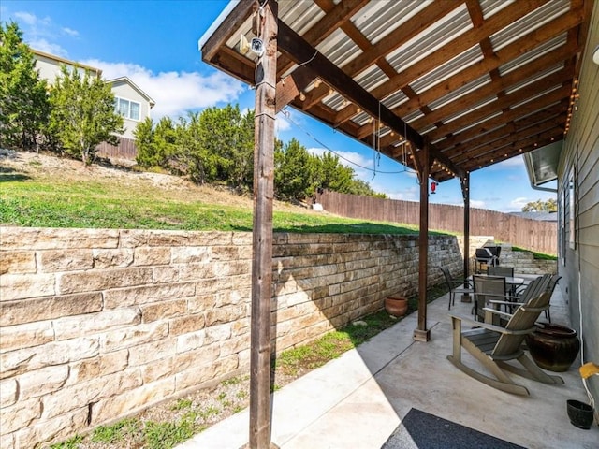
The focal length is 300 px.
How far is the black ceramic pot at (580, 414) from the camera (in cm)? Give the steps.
Opposite edges: (580, 400), (580, 428)
Physical size ≈ 21.4 cm
Size in the image = 428 − 400 = 28 px
Distance from the camera = focal length × physical size / size in the image = 300 × 21.4 / 28 = 229.3 cm
